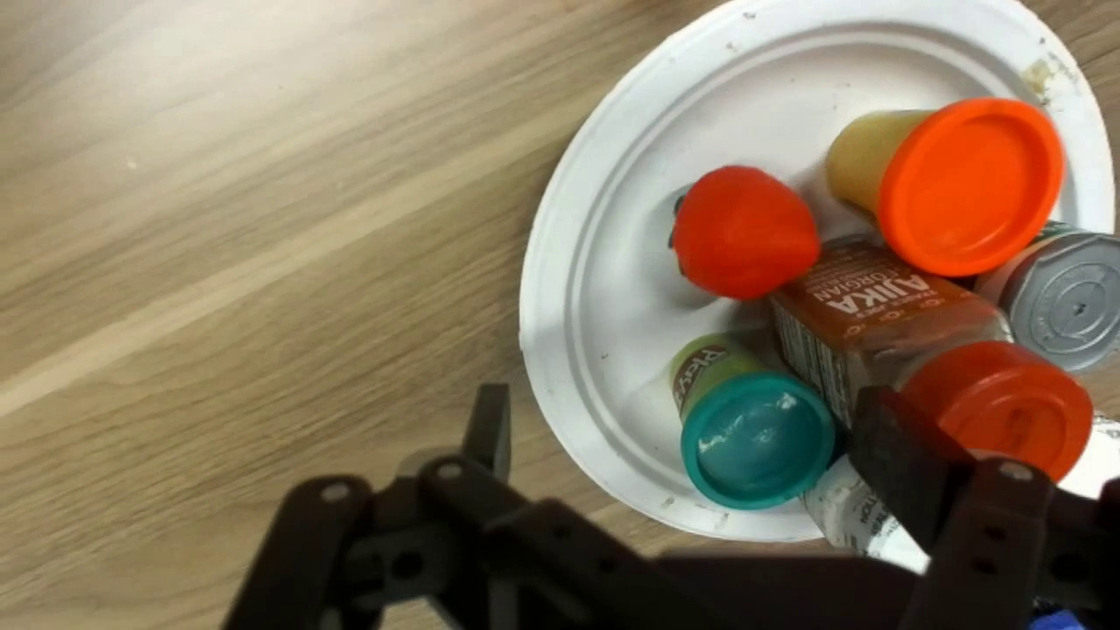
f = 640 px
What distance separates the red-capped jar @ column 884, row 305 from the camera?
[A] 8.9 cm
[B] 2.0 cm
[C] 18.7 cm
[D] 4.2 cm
C
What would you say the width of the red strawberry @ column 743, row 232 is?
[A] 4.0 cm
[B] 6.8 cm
A
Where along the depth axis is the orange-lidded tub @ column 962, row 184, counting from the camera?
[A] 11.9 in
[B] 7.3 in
B
